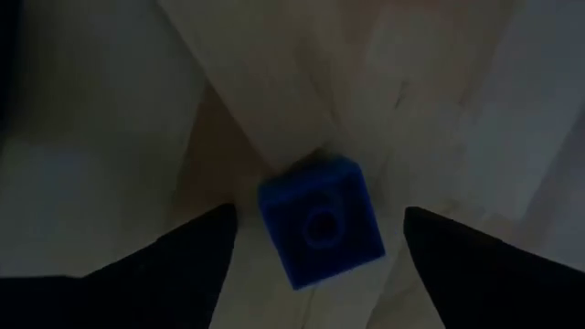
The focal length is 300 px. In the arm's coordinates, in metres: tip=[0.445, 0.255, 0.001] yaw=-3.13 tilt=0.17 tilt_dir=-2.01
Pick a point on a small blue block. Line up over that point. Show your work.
Small blue block: at (315, 206)
Going straight down, the gripper lands at: (323, 216)
Error right in the image ~ -0.005 m
Error up in the image ~ 0.008 m
Image right, in the arm's axes = (cos(yaw), sin(yaw)) = (cos(-3.13), sin(-3.13)) = (-1.000, -0.012)
Image up, in the arm's axes = (-sin(yaw), cos(yaw)) = (0.012, -1.000)
Move = error right * image right + error up * image up = -0.005 * (-1.000, -0.012) + 0.008 * (0.012, -1.000) = (0.005, -0.008) m
Target = tip + move = (0.445, 0.255) + (0.005, -0.008) = (0.450, 0.247) m
Distance to move = sqrt(0.005**2 + (-0.008)**2) = 0.009 m
Lined up before moving (within 0.02 m)? 0.009 < 0.02, so yes
